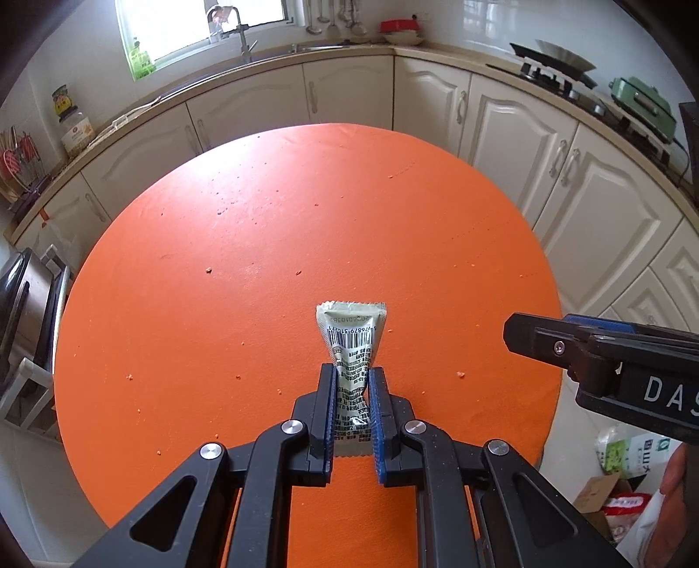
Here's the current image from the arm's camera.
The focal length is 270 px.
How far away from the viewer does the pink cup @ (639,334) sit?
I can't see the pink cup here.

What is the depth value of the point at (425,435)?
2.8 inches

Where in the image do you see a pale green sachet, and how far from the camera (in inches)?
(352,345), 4.6 inches

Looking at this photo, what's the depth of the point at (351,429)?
4.0 inches

